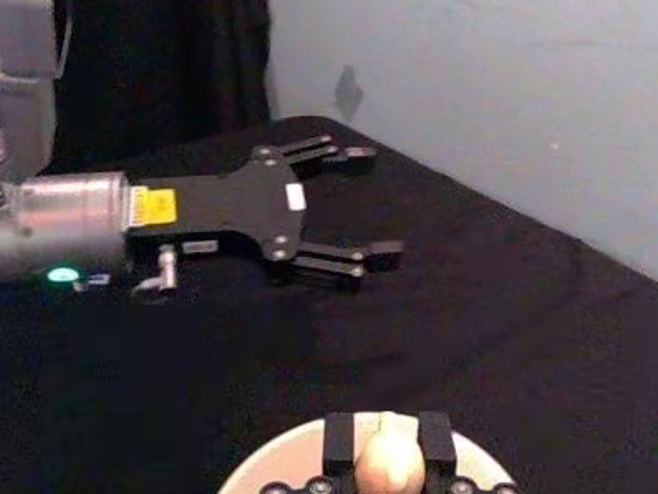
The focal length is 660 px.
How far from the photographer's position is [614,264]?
0.522m

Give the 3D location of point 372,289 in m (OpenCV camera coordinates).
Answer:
(0.035, 0.034, 0.524)

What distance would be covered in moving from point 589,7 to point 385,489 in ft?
1.501

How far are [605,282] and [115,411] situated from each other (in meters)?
0.368

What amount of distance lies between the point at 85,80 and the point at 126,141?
10.5 cm

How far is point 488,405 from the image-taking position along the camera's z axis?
403 mm

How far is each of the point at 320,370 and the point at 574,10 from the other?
0.337 metres

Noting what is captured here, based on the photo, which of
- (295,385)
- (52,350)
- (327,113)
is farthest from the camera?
(327,113)

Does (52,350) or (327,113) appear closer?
(52,350)

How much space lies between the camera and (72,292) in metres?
0.550

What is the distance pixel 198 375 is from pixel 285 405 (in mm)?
71

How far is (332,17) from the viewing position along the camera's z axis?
0.798m

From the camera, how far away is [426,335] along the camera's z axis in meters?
0.468

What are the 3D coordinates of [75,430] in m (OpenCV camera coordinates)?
(-0.156, 0.113, 0.412)

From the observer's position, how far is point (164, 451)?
15.43 inches

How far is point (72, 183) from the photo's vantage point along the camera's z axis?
346 millimetres

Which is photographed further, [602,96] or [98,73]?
[98,73]

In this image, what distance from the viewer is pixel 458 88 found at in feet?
2.108

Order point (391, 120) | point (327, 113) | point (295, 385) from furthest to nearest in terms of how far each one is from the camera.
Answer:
1. point (327, 113)
2. point (391, 120)
3. point (295, 385)

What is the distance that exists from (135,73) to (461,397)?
72.1 cm

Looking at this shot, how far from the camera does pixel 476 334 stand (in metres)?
0.463

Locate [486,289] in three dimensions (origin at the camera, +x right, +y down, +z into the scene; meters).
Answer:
(0.124, 0.033, 0.510)
